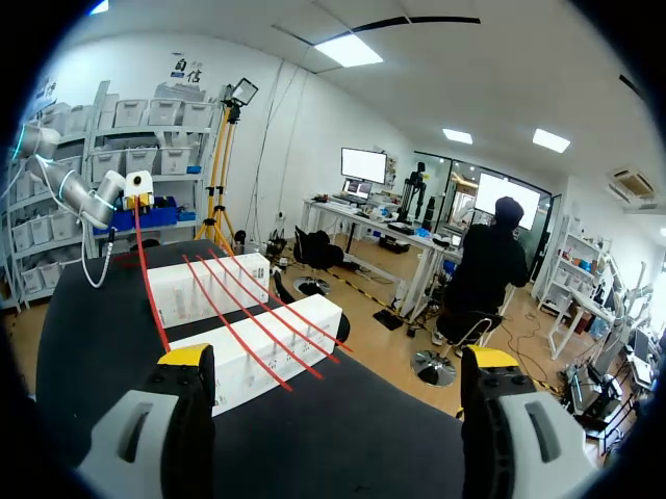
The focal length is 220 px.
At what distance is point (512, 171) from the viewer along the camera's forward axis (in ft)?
12.961

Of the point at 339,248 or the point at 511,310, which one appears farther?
the point at 511,310

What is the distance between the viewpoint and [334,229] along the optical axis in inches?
142.25

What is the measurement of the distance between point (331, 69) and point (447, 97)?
65.93 inches

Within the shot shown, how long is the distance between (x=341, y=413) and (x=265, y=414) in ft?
0.380

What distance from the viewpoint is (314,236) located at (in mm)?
2011

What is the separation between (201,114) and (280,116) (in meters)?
1.316

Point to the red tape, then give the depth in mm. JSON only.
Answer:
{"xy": [236, 337], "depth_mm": 248}

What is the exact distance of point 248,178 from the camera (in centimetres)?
244.8

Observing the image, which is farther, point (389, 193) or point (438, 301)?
point (389, 193)

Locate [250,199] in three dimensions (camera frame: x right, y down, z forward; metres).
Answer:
(-1.123, -0.706, 2.583)

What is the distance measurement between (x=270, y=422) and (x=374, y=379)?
20.1 cm

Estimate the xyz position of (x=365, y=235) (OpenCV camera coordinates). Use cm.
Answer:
(55.8, -38.6, 443.9)

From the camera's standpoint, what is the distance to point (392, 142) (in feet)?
15.144

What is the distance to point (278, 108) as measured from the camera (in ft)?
7.640

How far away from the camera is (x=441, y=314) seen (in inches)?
50.04

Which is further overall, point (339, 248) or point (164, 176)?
point (339, 248)

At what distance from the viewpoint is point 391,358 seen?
1.413 metres
